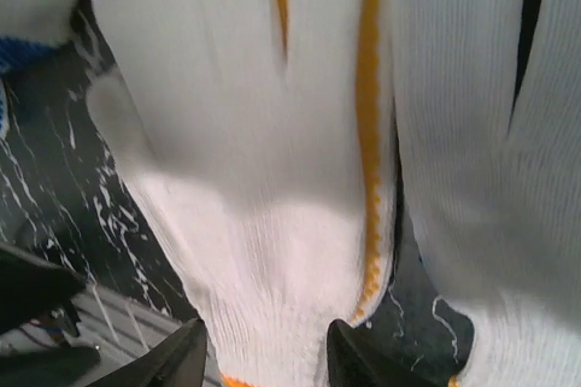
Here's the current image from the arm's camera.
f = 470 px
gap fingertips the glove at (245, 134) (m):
0.073
